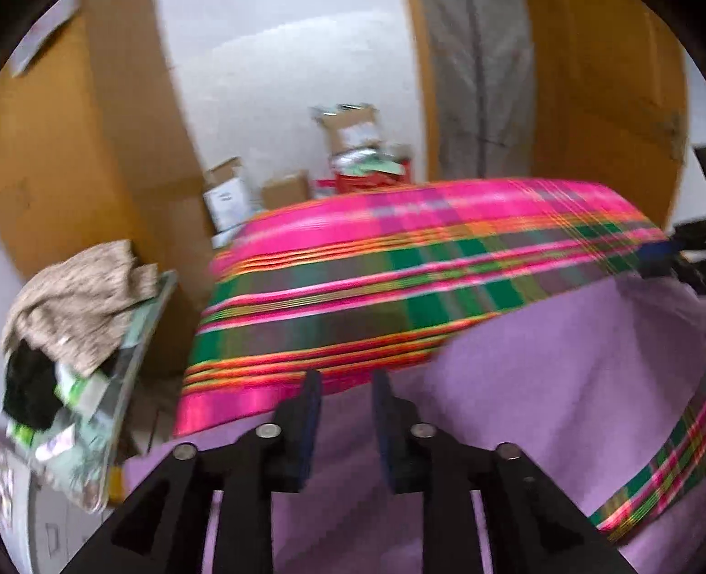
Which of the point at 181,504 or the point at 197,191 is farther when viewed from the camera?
the point at 197,191

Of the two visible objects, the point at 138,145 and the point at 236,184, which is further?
the point at 236,184

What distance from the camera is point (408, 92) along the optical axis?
37.30 inches

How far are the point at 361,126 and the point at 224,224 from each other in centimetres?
67.0

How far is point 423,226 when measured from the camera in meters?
0.335

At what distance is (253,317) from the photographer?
0.845ft

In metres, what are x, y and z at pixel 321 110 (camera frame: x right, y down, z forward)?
(-0.120, -0.698, 0.948)

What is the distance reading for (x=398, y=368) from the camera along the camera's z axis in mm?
196

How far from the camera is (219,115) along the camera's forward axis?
901 mm

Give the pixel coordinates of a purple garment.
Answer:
(556, 365)

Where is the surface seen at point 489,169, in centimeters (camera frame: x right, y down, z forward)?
(83.7, -73.5, 148.0)

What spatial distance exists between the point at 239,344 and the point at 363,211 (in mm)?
243

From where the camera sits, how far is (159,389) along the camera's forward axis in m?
0.945

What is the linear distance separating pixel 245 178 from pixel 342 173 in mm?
438

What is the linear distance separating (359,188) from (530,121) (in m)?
1.323

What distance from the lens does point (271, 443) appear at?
0.068m

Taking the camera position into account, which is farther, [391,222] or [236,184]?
[236,184]

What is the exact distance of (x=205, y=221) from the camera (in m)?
1.004
